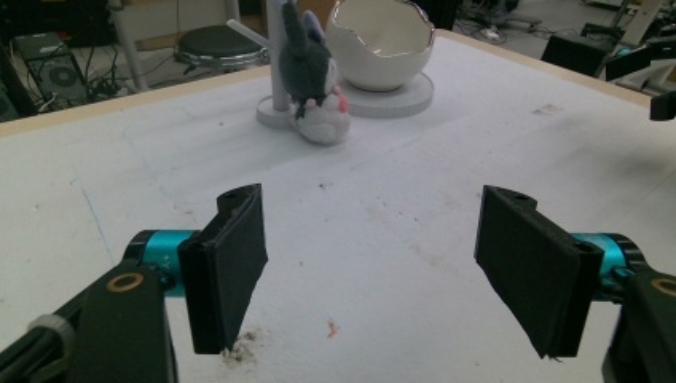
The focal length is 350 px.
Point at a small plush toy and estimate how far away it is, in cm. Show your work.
Position in the image: (319, 117)
Opposite edges: (283, 78), (336, 66)
Size in pixels = √((336 − 283)² + (78 − 66)²) = 54 px
Real size ≈ 5.2 cm
Distance from the camera = focal length × real size ÷ size in pixels = 350 × 5.2 ÷ 54 = 33.7 cm
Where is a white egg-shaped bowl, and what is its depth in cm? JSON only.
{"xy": [378, 29], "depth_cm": 47.3}
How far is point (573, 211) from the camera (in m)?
0.31
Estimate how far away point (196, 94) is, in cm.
43.7
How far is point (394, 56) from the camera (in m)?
0.39
